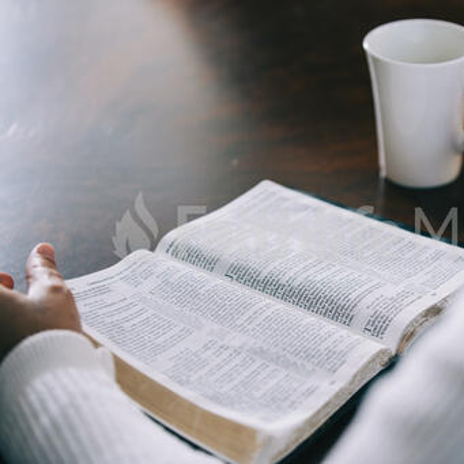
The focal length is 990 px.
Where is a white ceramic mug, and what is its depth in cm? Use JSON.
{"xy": [423, 98], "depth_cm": 67.5}
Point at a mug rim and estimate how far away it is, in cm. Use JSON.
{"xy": [423, 21], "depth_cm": 71.7}
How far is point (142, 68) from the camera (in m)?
0.867
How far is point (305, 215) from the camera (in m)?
0.683
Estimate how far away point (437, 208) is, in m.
0.697
